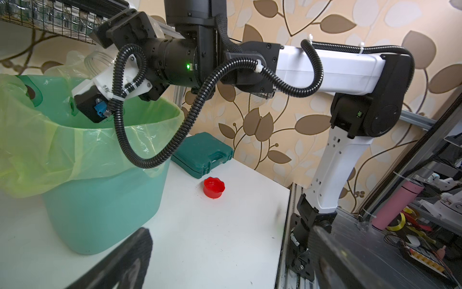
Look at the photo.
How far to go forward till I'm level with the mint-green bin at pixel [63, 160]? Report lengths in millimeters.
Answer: 104 millimeters.
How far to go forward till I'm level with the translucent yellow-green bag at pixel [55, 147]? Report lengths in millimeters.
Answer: 105 millimeters.
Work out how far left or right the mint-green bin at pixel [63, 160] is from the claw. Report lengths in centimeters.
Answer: 20.3 centimeters to the left to line up with the mint-green bin at pixel [63, 160].
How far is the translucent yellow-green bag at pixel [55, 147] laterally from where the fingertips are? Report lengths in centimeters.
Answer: I'd say 20.6 centimeters to the left.
